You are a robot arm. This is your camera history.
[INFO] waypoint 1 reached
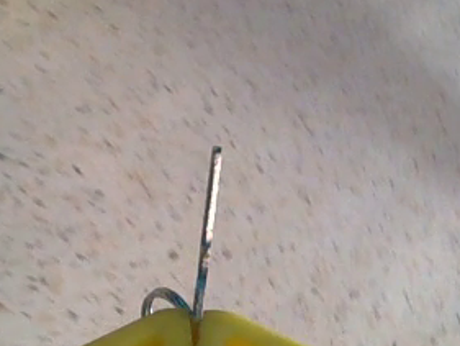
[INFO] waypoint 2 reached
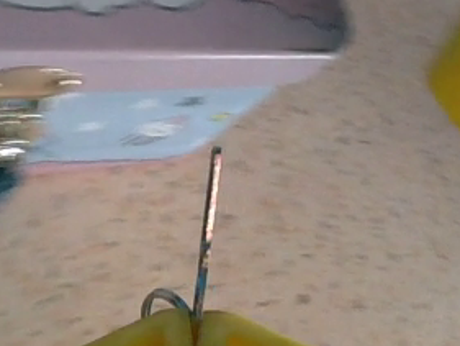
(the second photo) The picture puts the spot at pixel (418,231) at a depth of 0.263 m.
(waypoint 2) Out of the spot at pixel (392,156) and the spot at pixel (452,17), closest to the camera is the spot at pixel (392,156).
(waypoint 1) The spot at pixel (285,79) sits 0.318 m from the camera.
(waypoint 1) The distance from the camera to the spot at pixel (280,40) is 0.327 m.
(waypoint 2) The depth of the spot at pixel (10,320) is 0.163 m.
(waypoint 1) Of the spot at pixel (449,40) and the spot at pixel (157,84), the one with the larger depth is the spot at pixel (449,40).
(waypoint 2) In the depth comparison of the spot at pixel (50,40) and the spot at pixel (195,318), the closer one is the spot at pixel (195,318).
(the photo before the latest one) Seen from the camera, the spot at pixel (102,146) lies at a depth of 0.246 m.
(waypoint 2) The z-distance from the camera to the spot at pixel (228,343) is 0.083 m.
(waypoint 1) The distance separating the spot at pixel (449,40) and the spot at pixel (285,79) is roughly 0.158 m.
